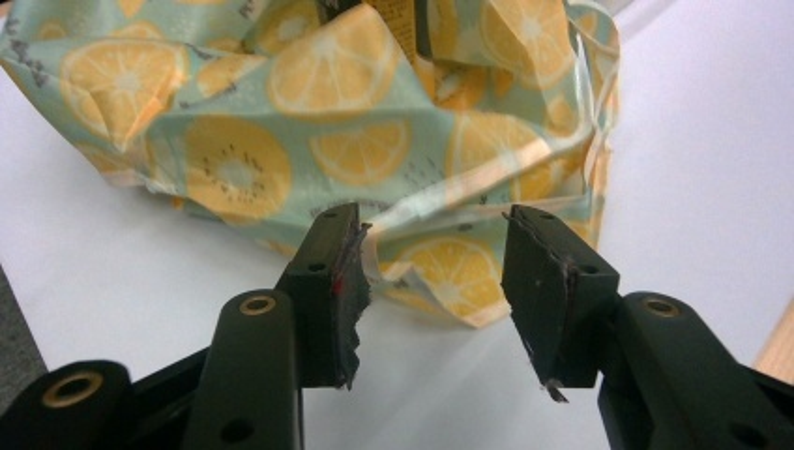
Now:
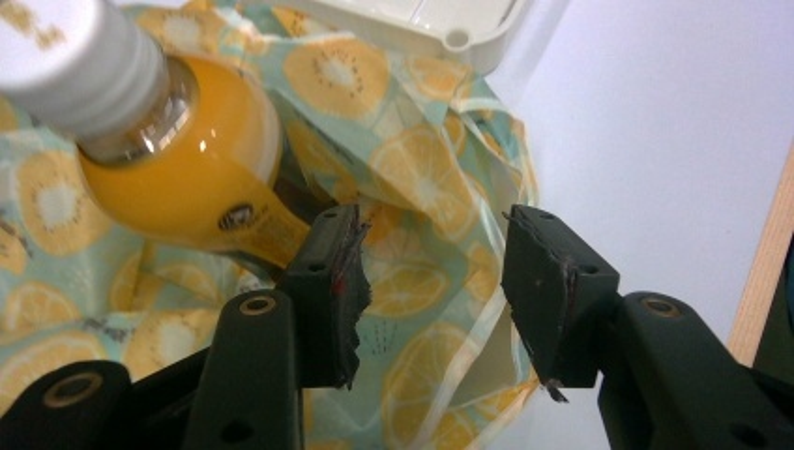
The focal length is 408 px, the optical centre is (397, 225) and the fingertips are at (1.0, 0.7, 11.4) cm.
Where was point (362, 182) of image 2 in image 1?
[467, 25]
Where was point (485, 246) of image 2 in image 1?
[570, 103]
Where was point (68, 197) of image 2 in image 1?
out of view
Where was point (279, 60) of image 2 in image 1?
out of view
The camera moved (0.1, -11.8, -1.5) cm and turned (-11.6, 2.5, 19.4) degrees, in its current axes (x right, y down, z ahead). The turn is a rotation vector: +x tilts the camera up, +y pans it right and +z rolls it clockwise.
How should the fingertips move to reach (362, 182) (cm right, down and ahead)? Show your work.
Match in image 1: (467, 25)
Lens distortion: small
Corrected for the turn = (467, 25) rotated by (11.6, -2.5, -19.4) degrees = (363, -99)
Shift in y = -99 - 182 = -281 px
Pixels from centre = -99 - 225 = -324 px
Depth = (focal length * move down - pixels from centre * move ahead) / shift = (408 * (-11.8) - (-324) * (-1.5)) / (-281) = (-4814.4 - 486) / (-281) = -5300.4 / (-281) = 18.9 cm
Right of the camera = (x - centre x) * depth / focal length = (362 - 397) * 18.9 / 408 = -1.6 cm
Down from the camera = (y - centre y) * depth / focal length = (182 - 225) * 18.9 / 408 = -2.0 cm
Offset = (right, down, depth) - fingertips = (-1.6, -2.0, 18.9) - (1.0, 0.7, 11.4) = (-2.6, -2.7, 7.5) cm
Is that point where the fingertips would close? no
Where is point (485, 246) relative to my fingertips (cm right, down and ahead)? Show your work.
Match in image 1: (570, 103)
Lens distortion: small
Corrected for the turn = (570, 103) rotated by (11.6, -2.5, -19.4) degrees = (497, -44)
Shift in y = -44 - 246 = -290 px
Pixels from centre = -44 - 225 = -269 px
Depth = (focal length * move down - pixels from centre * move ahead) / shift = (408 * (-11.8) - (-269) * (-1.5)) / (-290) = (-4814.4 - 403.5) / (-290) = -5217.9 / (-290) = 18.0 cm
Right of the camera = (x - centre x) * depth / focal length = (485 - 397) * 18.0 / 408 = 3.9 cm
Down from the camera = (y - centre y) * depth / focal length = (246 - 225) * 18.0 / 408 = 0.9 cm
Offset = (right, down, depth) - fingertips = (3.9, 0.9, 18.0) - (1.0, 0.7, 11.4) = (2.9, 0.2, 6.6) cm
Is that point where the fingertips would close? no
